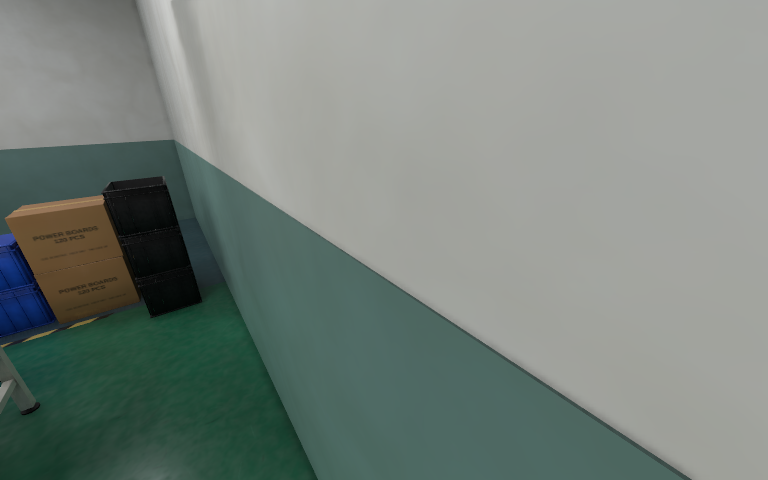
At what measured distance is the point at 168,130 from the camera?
3.640 meters

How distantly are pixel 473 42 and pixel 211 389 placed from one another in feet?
5.677

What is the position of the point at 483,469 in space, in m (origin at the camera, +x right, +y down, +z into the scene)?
(0.089, 0.205, 0.270)

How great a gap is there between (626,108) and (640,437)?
16.6 cm

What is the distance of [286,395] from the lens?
1.181 m

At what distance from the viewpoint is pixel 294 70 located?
39.4 cm

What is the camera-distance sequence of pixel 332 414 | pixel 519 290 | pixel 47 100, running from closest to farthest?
pixel 519 290 < pixel 332 414 < pixel 47 100

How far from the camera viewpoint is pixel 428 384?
0.310 metres

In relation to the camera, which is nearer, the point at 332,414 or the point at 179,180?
the point at 332,414

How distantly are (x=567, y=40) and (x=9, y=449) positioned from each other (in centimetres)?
209.9

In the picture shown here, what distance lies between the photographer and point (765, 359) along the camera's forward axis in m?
0.115

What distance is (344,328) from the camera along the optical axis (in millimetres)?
470

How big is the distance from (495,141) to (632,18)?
76 mm

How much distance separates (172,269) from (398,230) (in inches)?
85.68

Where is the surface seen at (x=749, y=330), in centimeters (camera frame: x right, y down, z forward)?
(14.1, 3.5, 11.6)

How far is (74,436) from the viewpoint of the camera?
48.56 inches

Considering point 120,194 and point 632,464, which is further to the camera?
point 120,194

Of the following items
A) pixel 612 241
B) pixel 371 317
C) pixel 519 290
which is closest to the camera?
pixel 612 241

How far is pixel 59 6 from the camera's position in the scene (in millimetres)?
2897

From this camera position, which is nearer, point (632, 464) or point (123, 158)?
point (632, 464)

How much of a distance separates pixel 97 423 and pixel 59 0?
12.942 feet

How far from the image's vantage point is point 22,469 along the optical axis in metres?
1.120

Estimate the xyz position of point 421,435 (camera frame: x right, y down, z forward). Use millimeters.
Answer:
(43, 227, 350)
